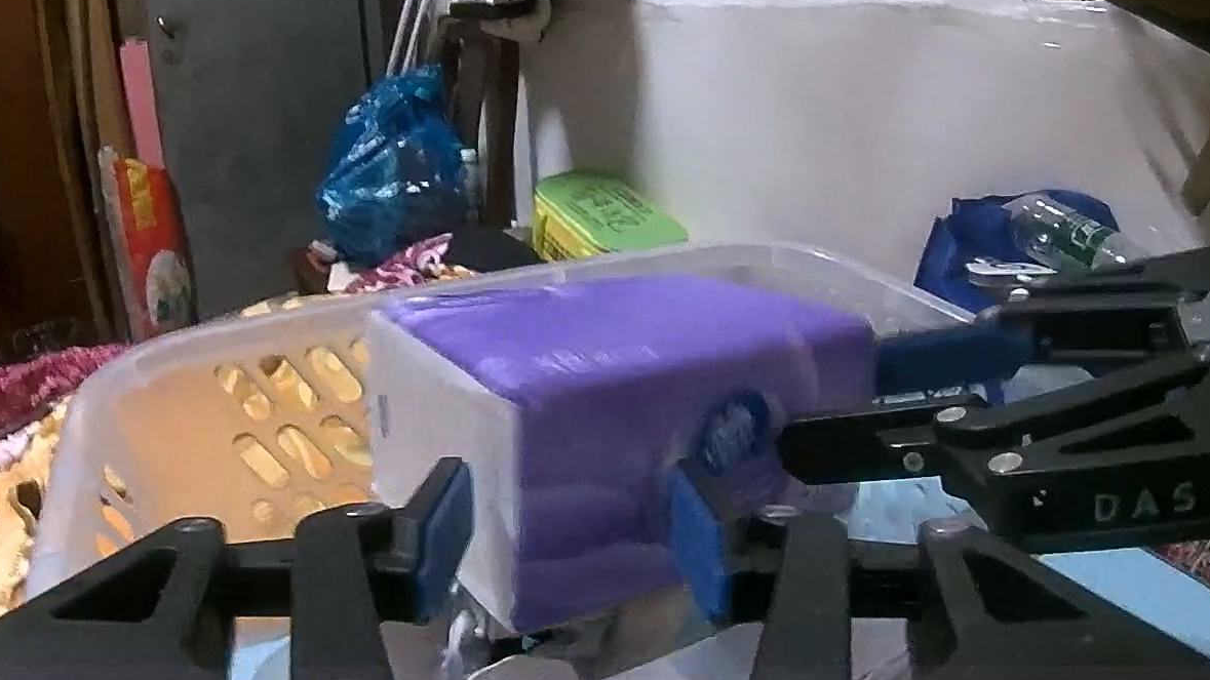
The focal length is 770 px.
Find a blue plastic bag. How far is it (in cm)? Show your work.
Location: (390, 165)
Opposite edges: (316, 191), (464, 145)
Apparent size = √((464 − 316)² + (191 − 145)²) = 155 px
Real size ≈ 32.0 cm
Distance = focal length × real size ÷ apparent size = 770 × 32.0 ÷ 155 = 159.0 cm
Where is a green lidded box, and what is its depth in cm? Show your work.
Location: (606, 216)
Opposite edges: (531, 222), (654, 204)
Apparent size = √((654 − 531)² + (222 − 204)²) = 124 px
Real size ≈ 20.2 cm
Distance = focal length × real size ÷ apparent size = 770 × 20.2 ÷ 124 = 125.4 cm
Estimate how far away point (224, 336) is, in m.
0.234
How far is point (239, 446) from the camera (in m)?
0.237
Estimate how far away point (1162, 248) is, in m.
0.559
